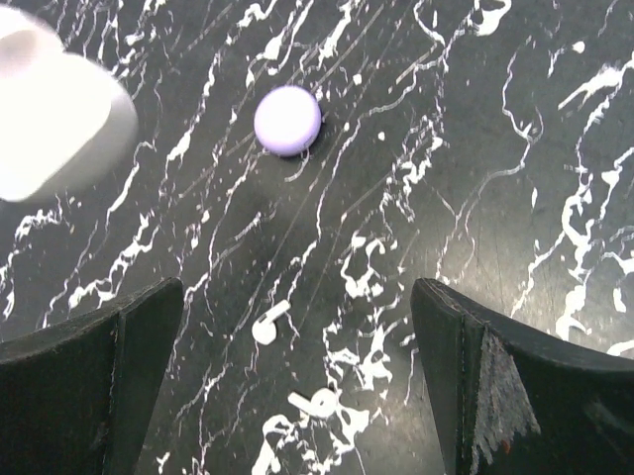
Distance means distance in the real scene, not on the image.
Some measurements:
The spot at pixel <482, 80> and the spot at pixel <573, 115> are 5.7 centimetres apart.
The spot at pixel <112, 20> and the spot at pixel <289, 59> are 21.6 centimetres apart.
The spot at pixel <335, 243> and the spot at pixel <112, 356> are 18.1 centimetres apart.
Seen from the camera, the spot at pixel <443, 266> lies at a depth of 23.8 centimetres.
